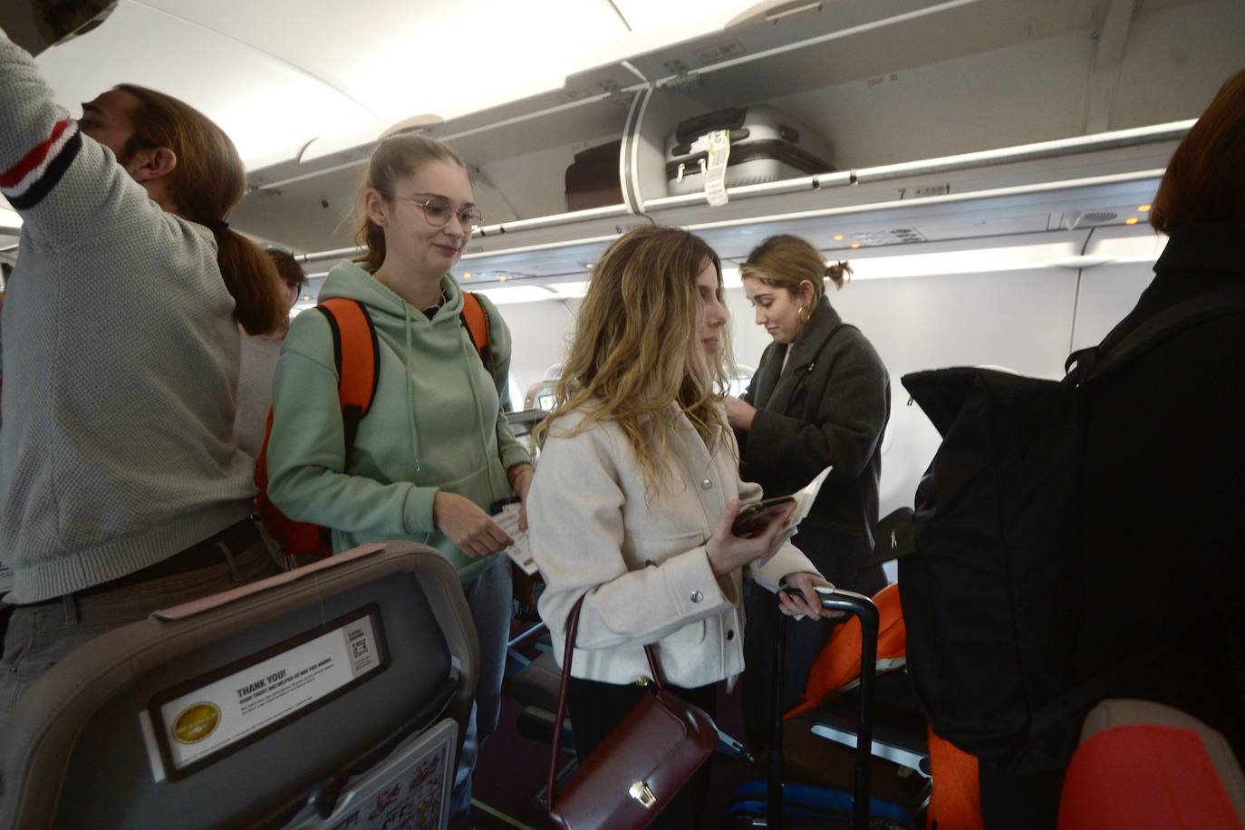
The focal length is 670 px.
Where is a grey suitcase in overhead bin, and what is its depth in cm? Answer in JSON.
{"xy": [748, 149], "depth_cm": 155.4}
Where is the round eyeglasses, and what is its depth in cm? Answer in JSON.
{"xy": [445, 212], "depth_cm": 106.7}
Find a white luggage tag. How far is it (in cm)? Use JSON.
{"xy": [718, 167], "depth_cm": 155.4}
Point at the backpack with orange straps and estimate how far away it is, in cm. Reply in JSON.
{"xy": [352, 409], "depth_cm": 99.5}
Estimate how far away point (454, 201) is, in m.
1.07
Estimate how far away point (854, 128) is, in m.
1.72
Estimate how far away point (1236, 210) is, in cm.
73.0
